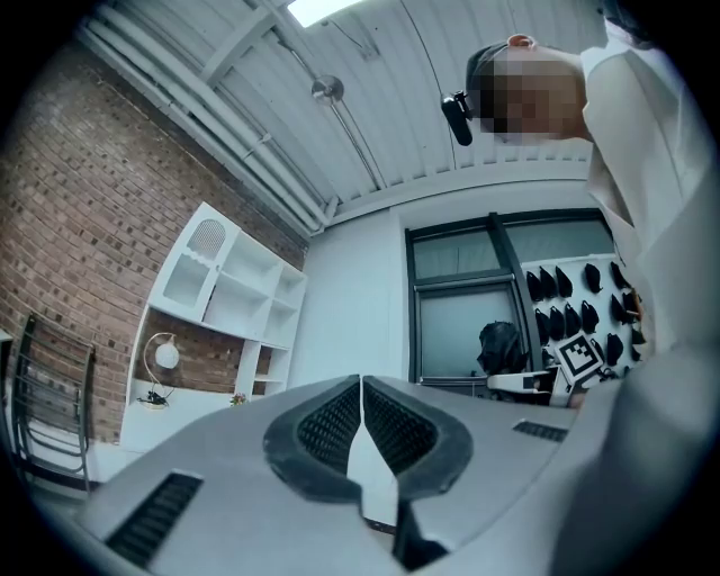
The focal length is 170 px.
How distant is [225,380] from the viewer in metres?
1.044

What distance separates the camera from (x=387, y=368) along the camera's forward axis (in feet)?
3.616

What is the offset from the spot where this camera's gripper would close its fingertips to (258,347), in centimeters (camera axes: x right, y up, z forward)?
(-74.5, -35.8, 96.8)

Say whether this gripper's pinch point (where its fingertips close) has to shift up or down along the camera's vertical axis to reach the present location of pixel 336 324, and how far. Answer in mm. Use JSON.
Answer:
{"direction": "down", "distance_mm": 247}

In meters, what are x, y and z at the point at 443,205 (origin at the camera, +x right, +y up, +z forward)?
(0.857, 0.878, 1.554)

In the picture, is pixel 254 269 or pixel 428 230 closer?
pixel 254 269

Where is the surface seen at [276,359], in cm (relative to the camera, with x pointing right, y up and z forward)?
(-74.0, -60.9, 133.6)

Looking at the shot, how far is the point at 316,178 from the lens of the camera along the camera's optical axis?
5.637 feet

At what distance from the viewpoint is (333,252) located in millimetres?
1899

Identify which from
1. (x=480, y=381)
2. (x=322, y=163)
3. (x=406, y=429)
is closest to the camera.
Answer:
(x=406, y=429)

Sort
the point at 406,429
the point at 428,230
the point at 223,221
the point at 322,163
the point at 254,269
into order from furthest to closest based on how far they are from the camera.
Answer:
1. the point at 428,230
2. the point at 322,163
3. the point at 254,269
4. the point at 223,221
5. the point at 406,429

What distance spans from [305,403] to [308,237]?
2.337 meters

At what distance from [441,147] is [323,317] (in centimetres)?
199.8

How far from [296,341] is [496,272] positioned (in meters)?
1.955

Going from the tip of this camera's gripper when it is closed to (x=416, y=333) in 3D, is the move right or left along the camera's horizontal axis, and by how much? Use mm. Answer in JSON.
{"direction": "right", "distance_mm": 472}

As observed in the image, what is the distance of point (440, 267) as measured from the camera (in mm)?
1716

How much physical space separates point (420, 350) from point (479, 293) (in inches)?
29.30

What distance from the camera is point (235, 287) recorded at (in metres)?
1.085

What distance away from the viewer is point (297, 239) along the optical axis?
201.7 centimetres

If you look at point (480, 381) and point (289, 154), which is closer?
point (480, 381)

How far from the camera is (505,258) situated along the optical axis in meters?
1.311

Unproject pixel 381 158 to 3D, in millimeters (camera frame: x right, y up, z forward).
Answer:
(212, 1338, 1462)

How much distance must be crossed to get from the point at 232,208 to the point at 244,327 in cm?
108.4

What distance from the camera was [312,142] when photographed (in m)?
1.322

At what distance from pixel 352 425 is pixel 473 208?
81.81 inches

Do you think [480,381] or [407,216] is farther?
[407,216]

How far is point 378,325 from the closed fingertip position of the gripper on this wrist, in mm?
1194
